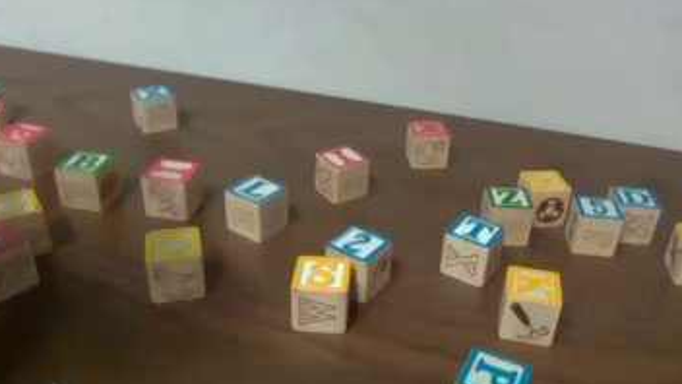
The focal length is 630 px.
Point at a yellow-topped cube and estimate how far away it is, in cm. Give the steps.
Location: (173, 245)
Edge pixels: (172, 229), (177, 299)
Span in the image = √((177 - 172)² + (299 - 229)²) = 70 px
True span ≈ 4.0 cm
Depth = focal length × true span / span in the image = 630 × 4.0 / 70 = 36.0 cm
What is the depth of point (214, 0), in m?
0.613
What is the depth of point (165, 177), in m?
0.415
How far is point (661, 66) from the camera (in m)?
0.560
